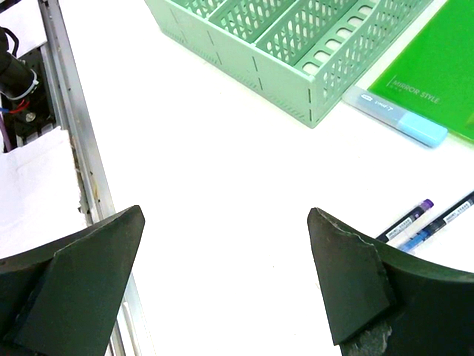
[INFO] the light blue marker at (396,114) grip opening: 0.02 metres
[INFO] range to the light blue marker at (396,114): 0.32 metres
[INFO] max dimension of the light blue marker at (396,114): 0.12 metres
